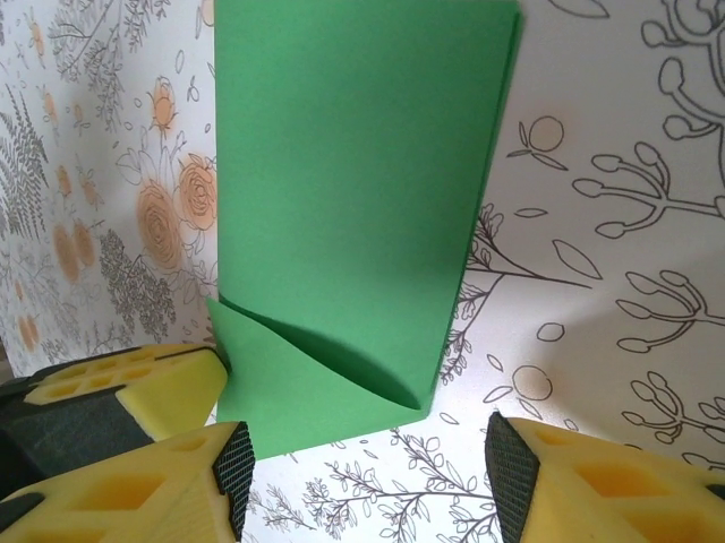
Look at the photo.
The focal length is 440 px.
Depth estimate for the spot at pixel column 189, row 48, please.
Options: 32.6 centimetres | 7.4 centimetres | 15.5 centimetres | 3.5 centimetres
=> 15.5 centimetres
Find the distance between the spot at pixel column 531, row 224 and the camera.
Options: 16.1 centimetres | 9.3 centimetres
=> 9.3 centimetres
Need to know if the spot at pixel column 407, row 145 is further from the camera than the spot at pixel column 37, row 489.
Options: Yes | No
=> Yes
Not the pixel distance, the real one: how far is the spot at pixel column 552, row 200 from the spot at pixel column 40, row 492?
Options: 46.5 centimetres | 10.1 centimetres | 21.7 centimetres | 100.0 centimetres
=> 10.1 centimetres
